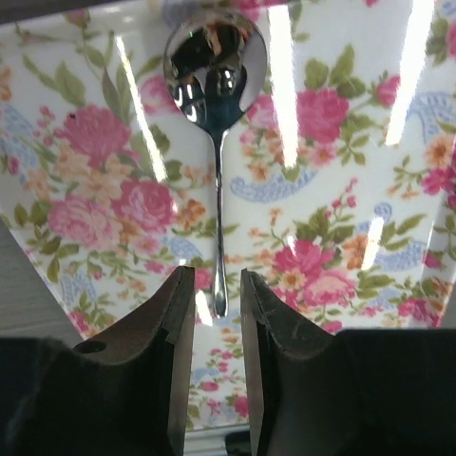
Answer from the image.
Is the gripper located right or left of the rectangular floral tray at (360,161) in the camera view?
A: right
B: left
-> B
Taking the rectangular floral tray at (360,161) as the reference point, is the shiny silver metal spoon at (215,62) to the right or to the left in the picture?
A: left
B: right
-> A
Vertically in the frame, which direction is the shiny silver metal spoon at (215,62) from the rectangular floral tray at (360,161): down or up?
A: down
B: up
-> B
